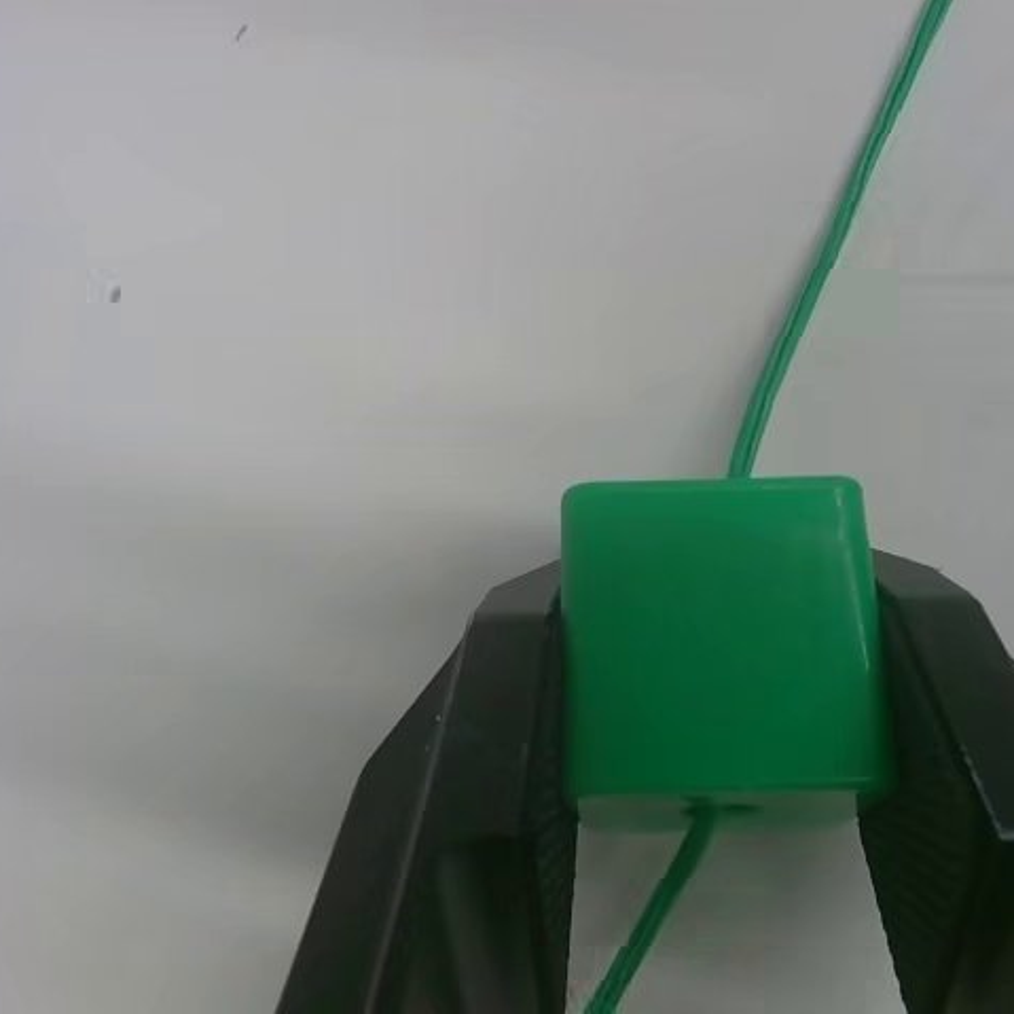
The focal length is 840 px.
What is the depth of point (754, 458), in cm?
11.3
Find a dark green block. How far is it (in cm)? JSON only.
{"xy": [720, 636], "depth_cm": 7.3}
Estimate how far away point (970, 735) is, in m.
0.06
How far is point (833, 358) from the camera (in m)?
0.12
